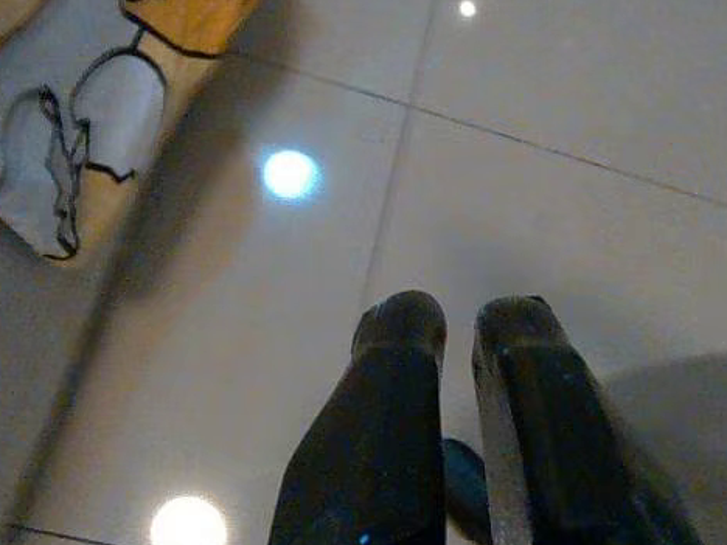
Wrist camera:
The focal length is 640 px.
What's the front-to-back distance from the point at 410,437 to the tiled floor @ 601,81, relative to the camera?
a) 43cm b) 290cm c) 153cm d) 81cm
d
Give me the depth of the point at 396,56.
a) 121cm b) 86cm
b
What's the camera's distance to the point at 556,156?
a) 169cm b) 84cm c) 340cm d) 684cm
b
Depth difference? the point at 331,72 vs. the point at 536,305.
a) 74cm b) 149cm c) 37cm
a
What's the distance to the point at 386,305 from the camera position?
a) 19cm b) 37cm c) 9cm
c
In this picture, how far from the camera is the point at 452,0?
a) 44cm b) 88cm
b
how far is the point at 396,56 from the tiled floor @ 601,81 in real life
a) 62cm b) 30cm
b
